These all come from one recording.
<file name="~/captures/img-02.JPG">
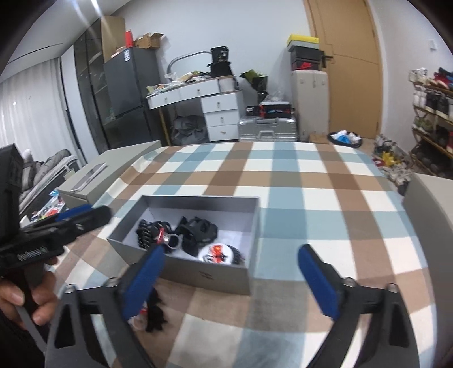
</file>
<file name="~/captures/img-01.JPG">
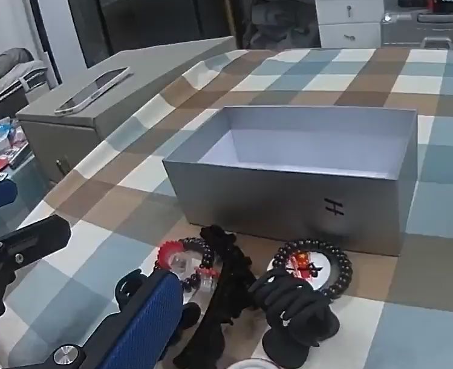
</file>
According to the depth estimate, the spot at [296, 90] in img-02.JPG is 124.3cm from the camera.
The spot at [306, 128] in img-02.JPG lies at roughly 136.2cm from the camera.
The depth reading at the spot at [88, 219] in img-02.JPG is 11.2cm.
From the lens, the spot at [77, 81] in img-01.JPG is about 81.5cm away.
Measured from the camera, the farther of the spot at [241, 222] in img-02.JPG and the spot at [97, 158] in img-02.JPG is the spot at [97, 158] in img-02.JPG.
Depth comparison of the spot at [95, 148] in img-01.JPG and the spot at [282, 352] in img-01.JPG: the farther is the spot at [95, 148] in img-01.JPG.
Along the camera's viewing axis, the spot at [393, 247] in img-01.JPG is 22.5cm out.
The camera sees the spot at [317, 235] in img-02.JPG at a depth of 22.1cm.
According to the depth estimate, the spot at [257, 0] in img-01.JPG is 205.1cm from the camera.
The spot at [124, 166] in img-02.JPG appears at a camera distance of 46.1cm.
